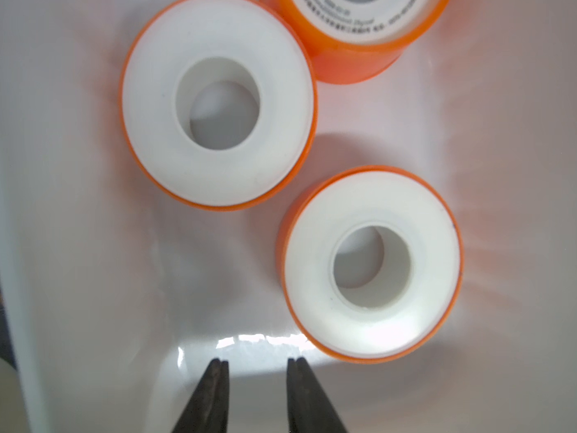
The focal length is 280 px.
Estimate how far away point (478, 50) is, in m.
0.104
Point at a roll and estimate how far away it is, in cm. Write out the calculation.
Position in the image: (200, 149)
Edge pixels: (121, 101), (316, 101)
Size in pixels = 316 - 121 = 195 px
True size ~ 6.9 cm
Depth = focal length * true size / size in pixels = 280 * 6.9 / 195 = 9.9 cm
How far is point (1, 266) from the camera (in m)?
0.063
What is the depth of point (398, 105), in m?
0.125
